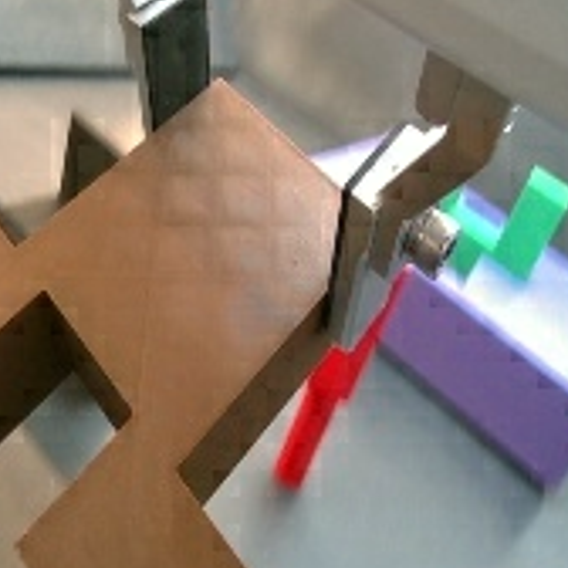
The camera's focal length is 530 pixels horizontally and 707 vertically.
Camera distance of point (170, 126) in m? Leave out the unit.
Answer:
0.154
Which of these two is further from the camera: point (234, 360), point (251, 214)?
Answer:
point (251, 214)
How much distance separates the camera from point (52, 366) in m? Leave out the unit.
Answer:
0.139
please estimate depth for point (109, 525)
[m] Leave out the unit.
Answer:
0.101
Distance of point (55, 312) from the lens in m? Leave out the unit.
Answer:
0.126
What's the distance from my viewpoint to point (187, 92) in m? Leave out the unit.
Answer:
0.161
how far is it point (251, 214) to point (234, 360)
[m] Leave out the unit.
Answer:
0.034
